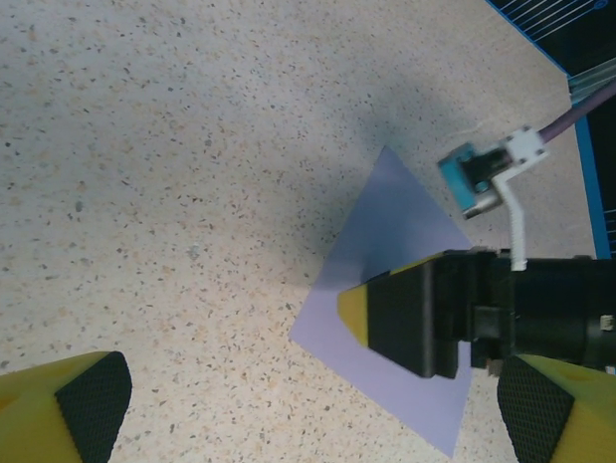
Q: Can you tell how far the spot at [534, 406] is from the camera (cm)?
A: 7.9
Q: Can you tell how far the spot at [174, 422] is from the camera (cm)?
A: 20.4
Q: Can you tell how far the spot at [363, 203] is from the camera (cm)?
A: 32.0
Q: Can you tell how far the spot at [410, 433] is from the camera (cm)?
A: 30.2
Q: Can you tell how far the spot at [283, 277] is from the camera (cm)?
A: 26.0
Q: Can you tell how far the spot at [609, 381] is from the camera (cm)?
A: 7.3
